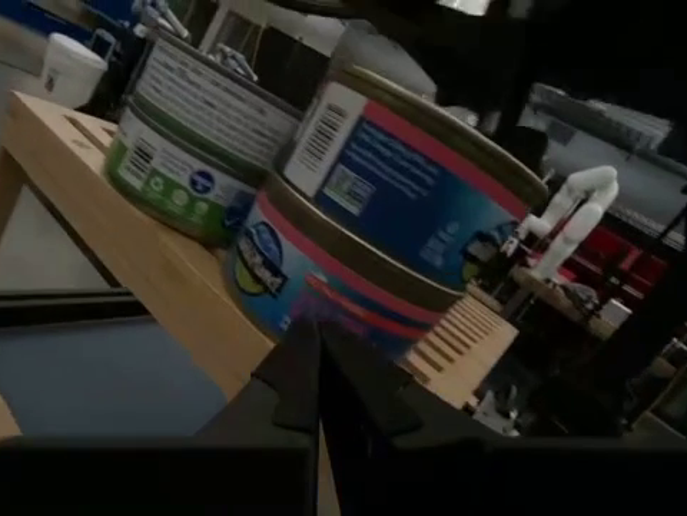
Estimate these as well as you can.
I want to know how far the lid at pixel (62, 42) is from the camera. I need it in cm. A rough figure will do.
Estimated at 341 cm.
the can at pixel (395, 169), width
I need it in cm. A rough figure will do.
Close to 4 cm.
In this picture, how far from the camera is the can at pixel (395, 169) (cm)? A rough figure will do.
13 cm.
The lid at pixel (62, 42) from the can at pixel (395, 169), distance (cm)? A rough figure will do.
I'd say 399 cm.
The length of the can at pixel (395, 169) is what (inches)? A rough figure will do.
It's about 3 in long.
